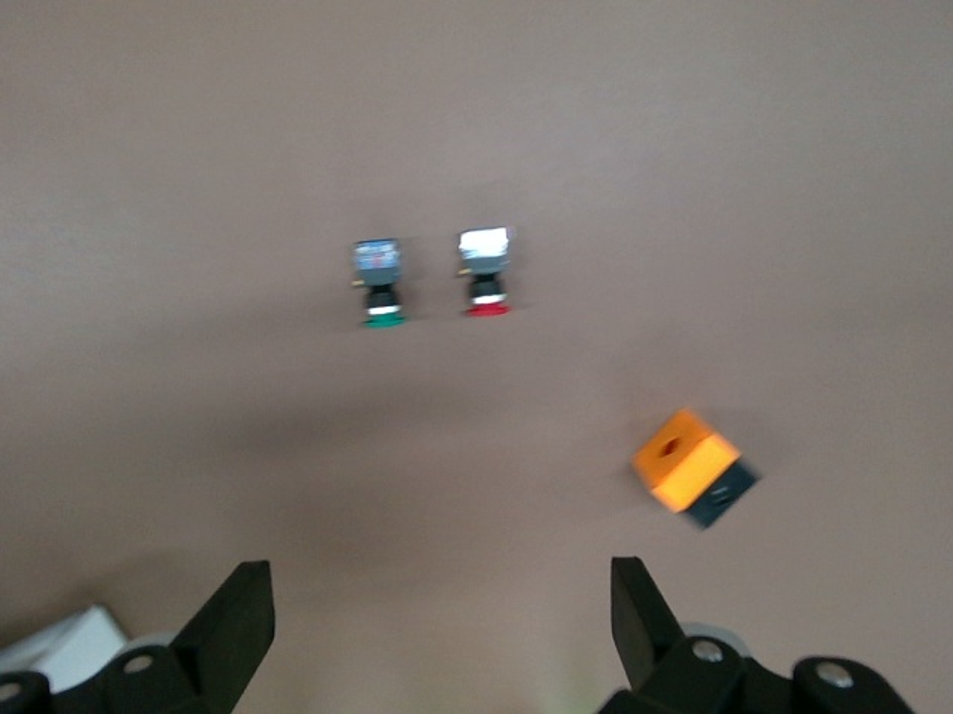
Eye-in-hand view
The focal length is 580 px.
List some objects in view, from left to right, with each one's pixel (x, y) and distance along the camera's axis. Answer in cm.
- white plastic object: [72, 650], 56.0 cm
- small bottle with green base: [375, 262], 50.9 cm
- small bottle with red base: [484, 253], 50.9 cm
- orange and black block: [687, 466], 50.7 cm

